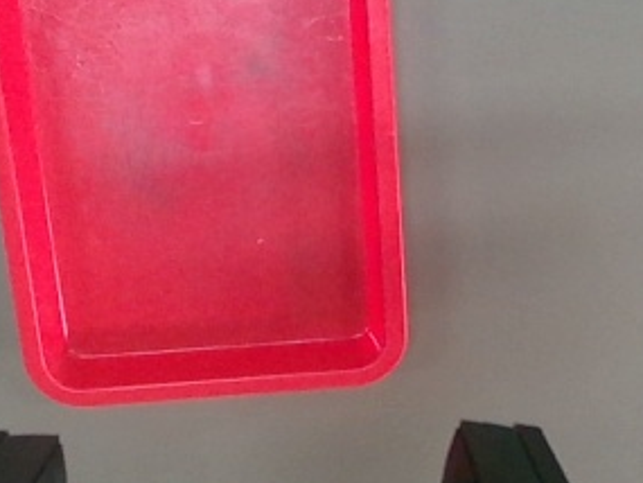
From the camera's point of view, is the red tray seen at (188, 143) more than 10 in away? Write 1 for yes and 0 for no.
1
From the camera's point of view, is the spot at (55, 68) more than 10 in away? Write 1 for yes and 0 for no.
1
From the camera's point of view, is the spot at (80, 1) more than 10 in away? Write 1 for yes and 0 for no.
1
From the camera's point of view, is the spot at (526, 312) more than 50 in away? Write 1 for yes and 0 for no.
0
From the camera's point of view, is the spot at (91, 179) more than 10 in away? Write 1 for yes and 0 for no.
1
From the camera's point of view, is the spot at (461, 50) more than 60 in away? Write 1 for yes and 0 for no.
0
